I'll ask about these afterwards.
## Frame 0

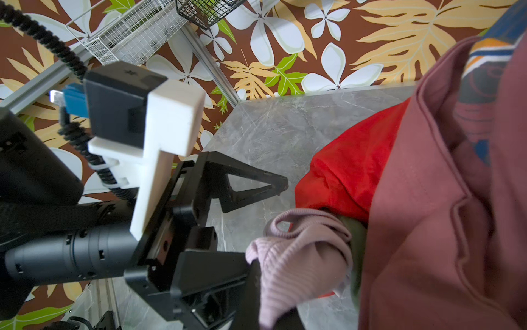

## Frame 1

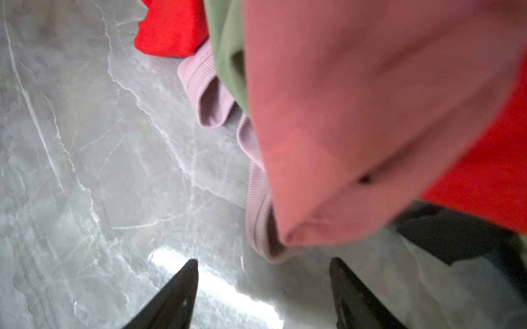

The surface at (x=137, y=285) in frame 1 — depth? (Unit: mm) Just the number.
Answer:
145
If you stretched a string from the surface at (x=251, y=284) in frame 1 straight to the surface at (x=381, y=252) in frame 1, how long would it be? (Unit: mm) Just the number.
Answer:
93
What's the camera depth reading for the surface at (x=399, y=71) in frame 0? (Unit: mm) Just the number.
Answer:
413
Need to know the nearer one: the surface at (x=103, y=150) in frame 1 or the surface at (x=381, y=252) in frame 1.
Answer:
surface at (x=381, y=252) in frame 1
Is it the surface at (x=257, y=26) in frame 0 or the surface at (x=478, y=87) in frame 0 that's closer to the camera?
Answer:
surface at (x=478, y=87) in frame 0
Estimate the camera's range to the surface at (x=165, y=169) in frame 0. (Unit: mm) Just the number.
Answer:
108
